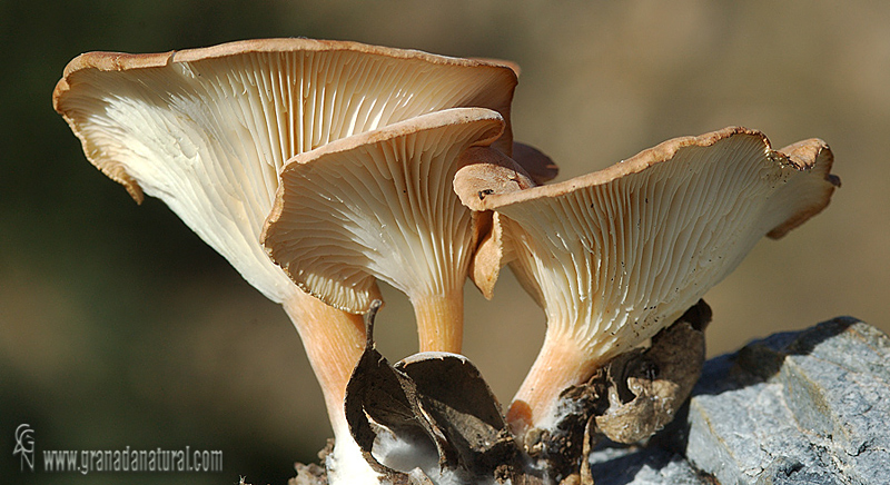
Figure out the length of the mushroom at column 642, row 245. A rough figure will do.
5cm

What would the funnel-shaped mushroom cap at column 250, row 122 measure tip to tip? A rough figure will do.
5cm

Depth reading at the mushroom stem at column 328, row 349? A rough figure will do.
11cm

